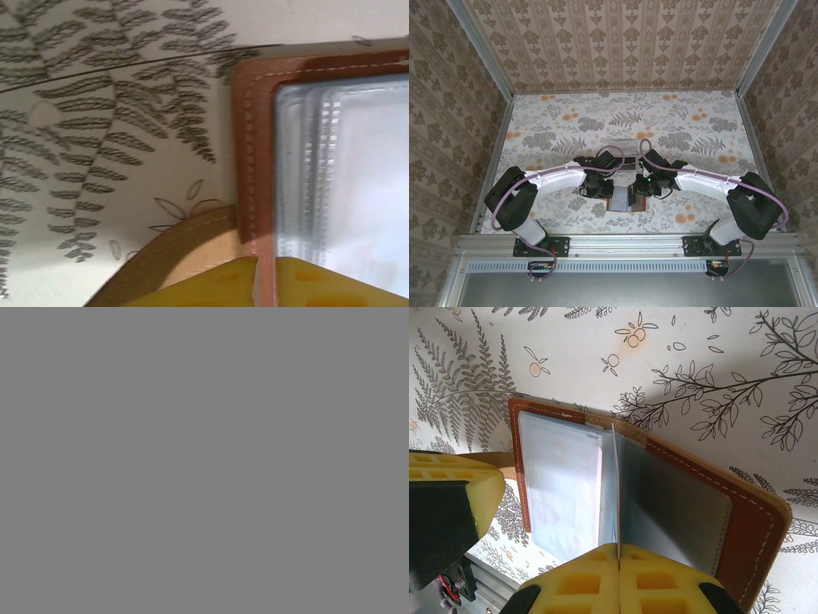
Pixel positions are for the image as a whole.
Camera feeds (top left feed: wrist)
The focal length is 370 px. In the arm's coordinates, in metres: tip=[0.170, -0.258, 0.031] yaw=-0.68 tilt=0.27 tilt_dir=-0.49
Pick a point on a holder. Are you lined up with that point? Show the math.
Holder: at (250, 146)
Going straight down, the gripper lands at: (255, 242)
Gap right in the picture ≈ 0.000 m
Gap up in the picture ≈ 0.029 m
Picture right, in the arm's axes = (cos(yaw), sin(yaw)) = (cos(-0.68), sin(-0.68)) = (0.778, -0.629)
Picture up, in the arm's axes = (-sin(yaw), cos(yaw)) = (0.629, 0.778)
Move = gap right × picture right + gap up × picture up = 0.000 × (0.778, -0.629) + 0.029 × (0.629, 0.778) = (0.018, 0.023) m
New position = tip + move = (0.170, -0.258) + (0.018, 0.023) = (0.188, -0.235) m
Length of the move = √(0.018² + 0.023²) = 0.029 m
Lined up (within 0.02 m)? 0.029 ≥ 0.02, so no
